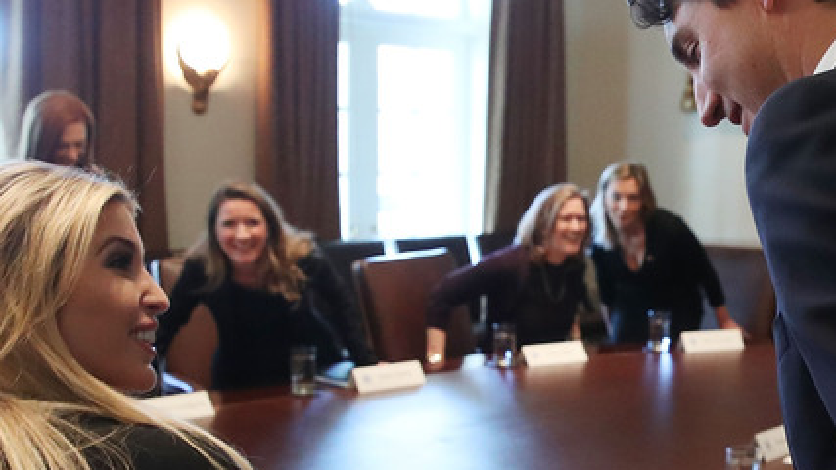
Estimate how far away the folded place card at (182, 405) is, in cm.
298.0
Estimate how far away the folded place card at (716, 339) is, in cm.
418.8
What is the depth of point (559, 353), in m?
3.87
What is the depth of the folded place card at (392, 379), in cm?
341.4
